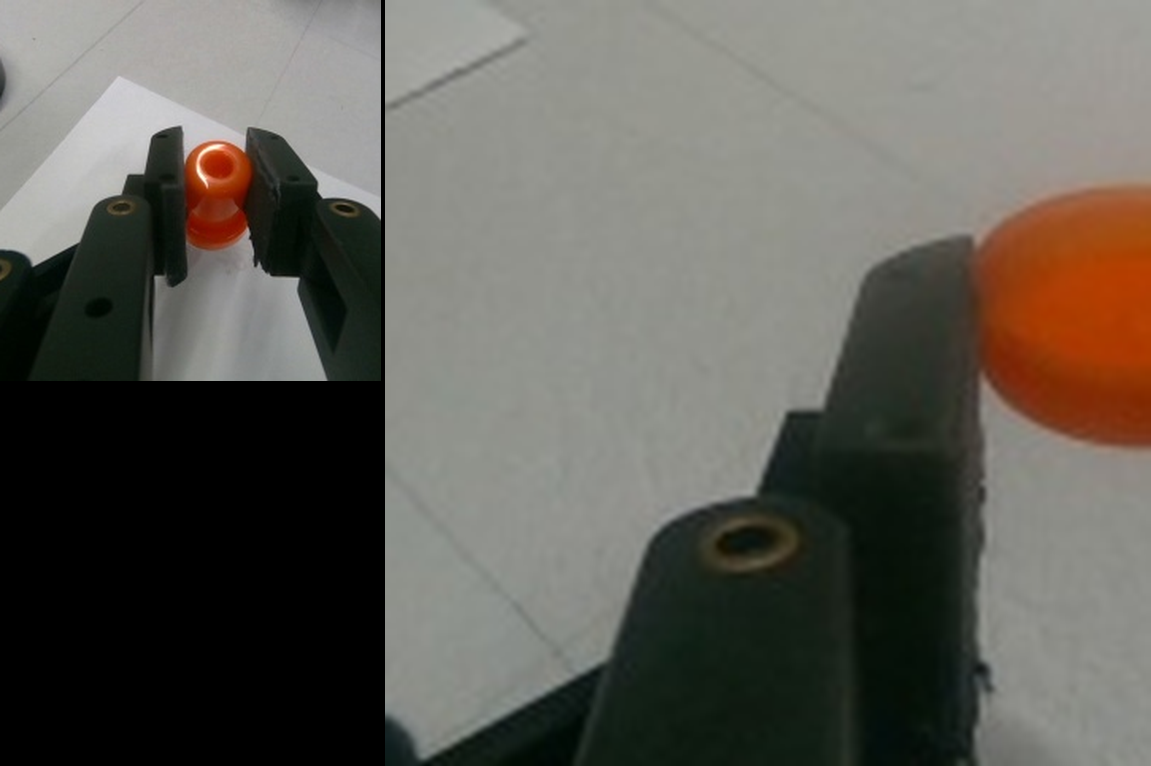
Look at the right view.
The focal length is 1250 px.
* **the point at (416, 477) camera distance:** 18 centimetres
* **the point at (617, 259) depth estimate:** 20 centimetres
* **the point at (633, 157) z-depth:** 22 centimetres
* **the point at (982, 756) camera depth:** 15 centimetres
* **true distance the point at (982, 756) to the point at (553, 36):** 16 centimetres
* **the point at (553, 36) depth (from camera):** 24 centimetres
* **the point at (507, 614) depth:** 16 centimetres
